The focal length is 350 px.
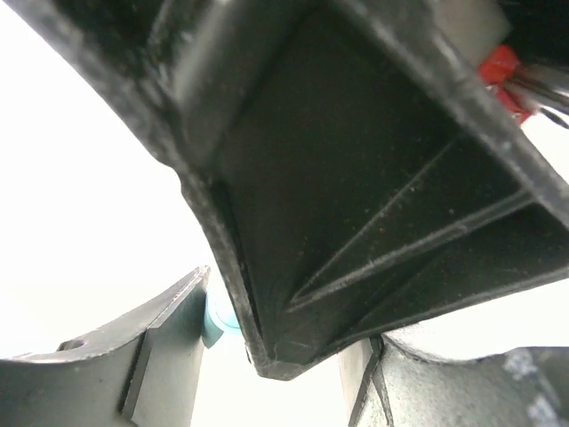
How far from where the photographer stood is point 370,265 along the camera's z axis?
0.065 meters

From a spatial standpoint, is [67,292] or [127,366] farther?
[67,292]

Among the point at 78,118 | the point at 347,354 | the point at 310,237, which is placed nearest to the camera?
the point at 310,237

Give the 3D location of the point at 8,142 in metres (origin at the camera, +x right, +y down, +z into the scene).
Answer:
(-0.365, -0.095, 0.443)

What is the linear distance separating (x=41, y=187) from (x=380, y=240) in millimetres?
447

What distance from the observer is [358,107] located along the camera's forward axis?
50 millimetres

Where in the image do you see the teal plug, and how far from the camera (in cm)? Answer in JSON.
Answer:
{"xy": [217, 316], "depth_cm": 11.4}

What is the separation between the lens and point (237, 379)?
0.828 feet

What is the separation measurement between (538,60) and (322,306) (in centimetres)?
6.1

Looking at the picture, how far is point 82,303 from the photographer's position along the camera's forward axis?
1.018ft

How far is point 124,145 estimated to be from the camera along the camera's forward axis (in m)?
0.390

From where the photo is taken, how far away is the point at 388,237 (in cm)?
6.2

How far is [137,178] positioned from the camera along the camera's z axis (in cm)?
36.3

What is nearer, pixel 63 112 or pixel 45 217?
pixel 45 217

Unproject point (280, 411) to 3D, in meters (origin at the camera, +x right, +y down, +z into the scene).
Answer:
(-0.007, 0.134, 0.237)

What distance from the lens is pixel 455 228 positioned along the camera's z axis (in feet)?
0.189

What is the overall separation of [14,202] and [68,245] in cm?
11.5

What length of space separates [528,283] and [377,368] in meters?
0.034
